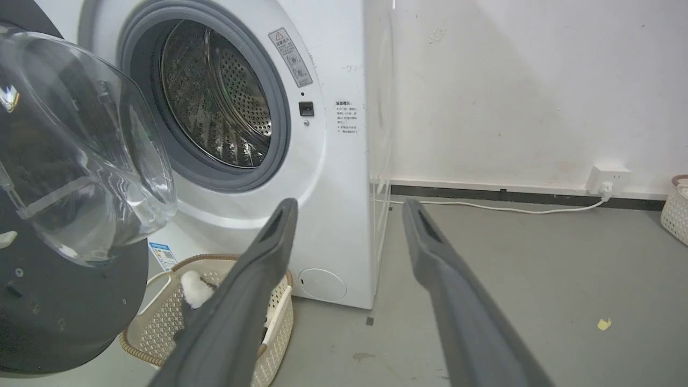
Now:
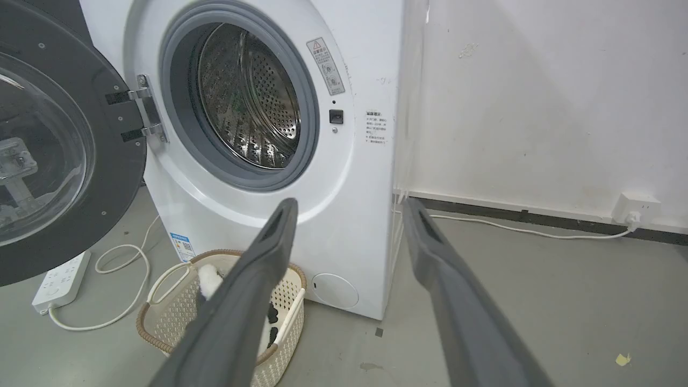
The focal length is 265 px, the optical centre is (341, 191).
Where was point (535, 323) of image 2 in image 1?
[519, 297]
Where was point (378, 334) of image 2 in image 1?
[369, 323]
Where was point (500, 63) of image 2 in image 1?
[469, 46]
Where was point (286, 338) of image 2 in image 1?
[275, 337]
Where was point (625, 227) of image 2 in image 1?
[599, 197]
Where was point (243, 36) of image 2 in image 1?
[208, 33]
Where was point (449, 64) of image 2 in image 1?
[419, 50]
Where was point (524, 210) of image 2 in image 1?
[503, 189]
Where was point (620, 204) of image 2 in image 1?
[592, 176]
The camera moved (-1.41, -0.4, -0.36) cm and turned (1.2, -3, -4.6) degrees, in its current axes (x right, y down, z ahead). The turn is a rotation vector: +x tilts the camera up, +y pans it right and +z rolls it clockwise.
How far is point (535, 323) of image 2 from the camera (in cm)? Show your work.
Match in image 1: (519, 297)
Lens distortion: small
Without the rotation = (519, 297) rotated by (-1.2, 3, 4.6) degrees = (532, 323)
Disparity in x = 532 - 535 = -3 px, too small to triangulate
Depth by eye ≈ 60.1 cm
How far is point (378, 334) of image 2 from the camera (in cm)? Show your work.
Match in image 1: (369, 323)
Lens distortion: small
Without the rotation = (369, 323) rotated by (-1.2, 3, 4.6) degrees = (372, 333)
Disparity in x = 372 - 378 = -6 px, too small to triangulate
Depth by eye ≈ 60.0 cm
